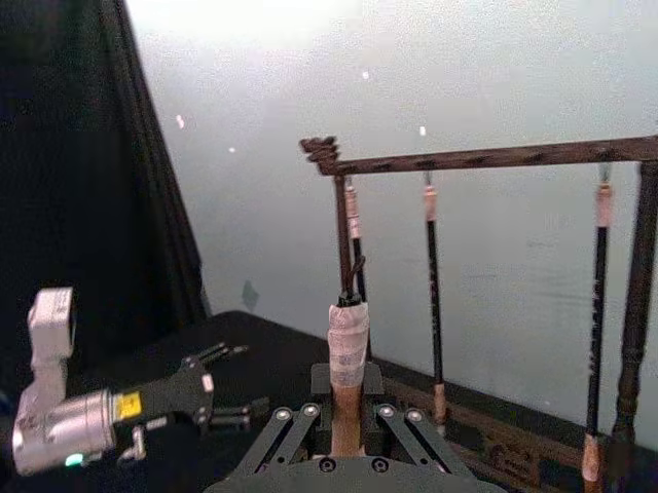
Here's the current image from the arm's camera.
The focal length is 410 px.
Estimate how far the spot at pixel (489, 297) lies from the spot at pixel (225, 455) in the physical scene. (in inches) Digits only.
15.3
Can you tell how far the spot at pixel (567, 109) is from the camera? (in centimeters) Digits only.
39.9
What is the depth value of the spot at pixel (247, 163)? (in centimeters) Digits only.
78.6
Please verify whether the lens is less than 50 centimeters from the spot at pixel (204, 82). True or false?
False.
